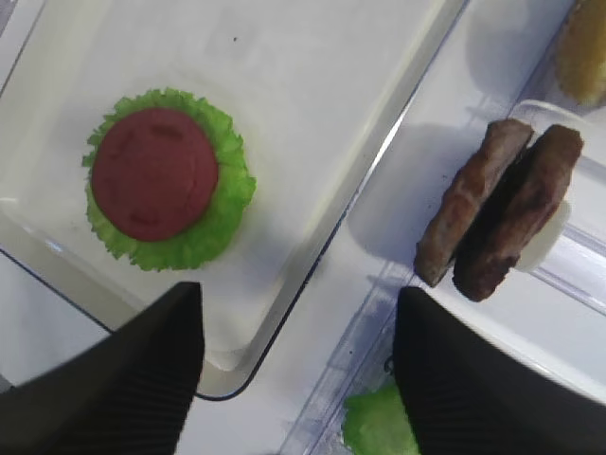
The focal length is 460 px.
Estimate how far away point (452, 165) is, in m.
0.282
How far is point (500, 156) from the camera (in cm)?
19.0
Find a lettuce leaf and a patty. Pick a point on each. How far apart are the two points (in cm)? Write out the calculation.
Lettuce leaf: at (206, 239), depth ≈ 29.2 cm
Patty: at (154, 177), depth ≈ 29.2 cm
Offset in the image plane ≈ 5.1 cm
Depth offset = 29.2 − 29.2 = 0.0 cm
Distance = √(offset in the image plane² + depth offset²) = √(5.1² + 0.0²) = 5.1 cm
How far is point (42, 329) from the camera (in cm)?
34.6
